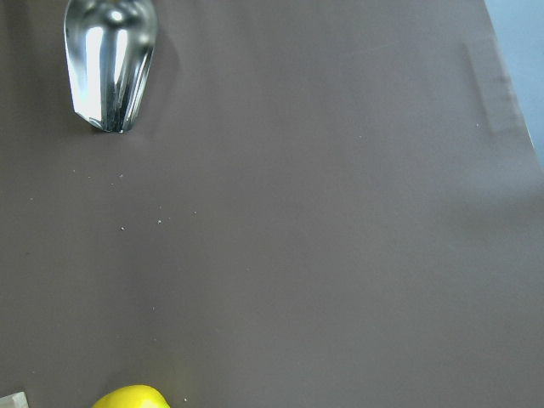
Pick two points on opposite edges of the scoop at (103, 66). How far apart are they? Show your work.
Actual size ≈ 8.1 cm
Edge pixels: (68, 66), (149, 66)
Size in the image = 149 - 68 = 81 px
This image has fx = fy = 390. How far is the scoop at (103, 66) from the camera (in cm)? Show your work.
Depth = focal length × actual size / size in the image = 390 × 8.1 / 81 = 39.0 cm
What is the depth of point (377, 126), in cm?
39.3
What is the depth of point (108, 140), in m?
0.416
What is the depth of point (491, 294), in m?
0.369
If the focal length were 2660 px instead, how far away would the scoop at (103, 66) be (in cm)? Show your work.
Depth = focal length × actual size / size in the image = 2660 × 8.1 / 81 = 266.0 cm
